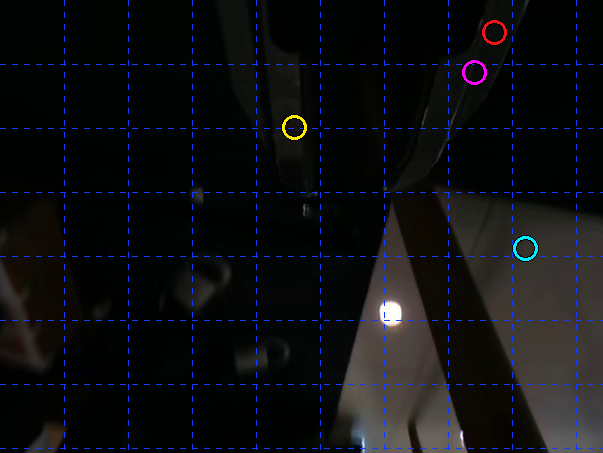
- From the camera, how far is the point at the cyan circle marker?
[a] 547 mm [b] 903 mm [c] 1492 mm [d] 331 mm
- b
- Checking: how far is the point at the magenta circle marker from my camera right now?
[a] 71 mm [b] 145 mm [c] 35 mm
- a
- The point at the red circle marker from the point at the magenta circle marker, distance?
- 7 mm
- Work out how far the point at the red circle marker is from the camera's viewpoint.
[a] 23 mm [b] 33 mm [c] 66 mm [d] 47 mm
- c
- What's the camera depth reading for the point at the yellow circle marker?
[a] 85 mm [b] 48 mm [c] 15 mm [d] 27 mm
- a
